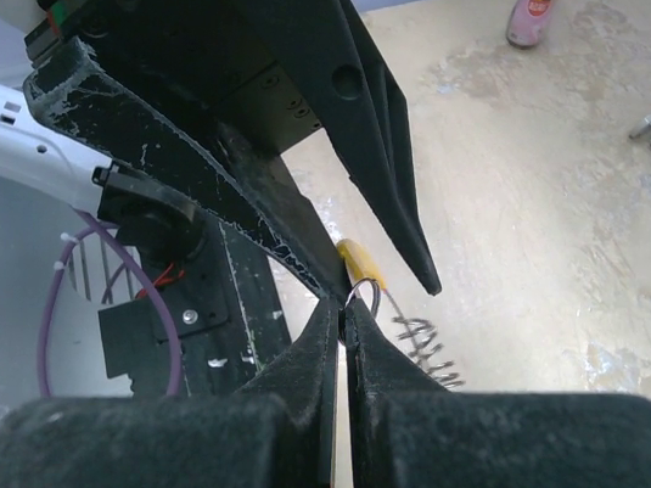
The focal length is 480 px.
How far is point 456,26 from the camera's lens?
619 mm

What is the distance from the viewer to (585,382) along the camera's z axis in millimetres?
420

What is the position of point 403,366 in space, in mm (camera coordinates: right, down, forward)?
(15, 23, 88)

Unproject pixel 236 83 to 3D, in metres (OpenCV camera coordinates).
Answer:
(-0.027, -0.048, 0.146)

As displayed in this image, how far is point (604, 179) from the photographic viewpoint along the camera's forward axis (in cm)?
51.4

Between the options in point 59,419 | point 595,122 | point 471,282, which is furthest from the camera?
point 595,122

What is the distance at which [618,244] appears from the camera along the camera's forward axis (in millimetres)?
480

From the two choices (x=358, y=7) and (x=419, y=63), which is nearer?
(x=419, y=63)

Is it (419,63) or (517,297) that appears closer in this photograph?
(517,297)

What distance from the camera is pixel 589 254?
18.70 inches

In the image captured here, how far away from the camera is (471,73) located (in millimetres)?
583

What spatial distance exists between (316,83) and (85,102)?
55 mm

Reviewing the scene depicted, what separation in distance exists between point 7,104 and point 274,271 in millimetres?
251

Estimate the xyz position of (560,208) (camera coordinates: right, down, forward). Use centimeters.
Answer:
(25.0, -3.8, 49.9)

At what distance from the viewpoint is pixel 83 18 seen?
4.28 inches

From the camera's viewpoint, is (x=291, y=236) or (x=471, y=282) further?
(x=471, y=282)

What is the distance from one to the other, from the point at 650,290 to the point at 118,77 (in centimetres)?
51.2

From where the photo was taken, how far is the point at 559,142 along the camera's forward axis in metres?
0.537

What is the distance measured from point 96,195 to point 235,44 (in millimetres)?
259

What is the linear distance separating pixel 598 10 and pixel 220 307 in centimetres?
62.4

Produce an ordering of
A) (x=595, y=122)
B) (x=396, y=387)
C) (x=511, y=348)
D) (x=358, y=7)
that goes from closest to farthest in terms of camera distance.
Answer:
(x=396, y=387), (x=511, y=348), (x=595, y=122), (x=358, y=7)

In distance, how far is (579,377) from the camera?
42.2cm

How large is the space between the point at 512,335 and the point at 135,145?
403 mm
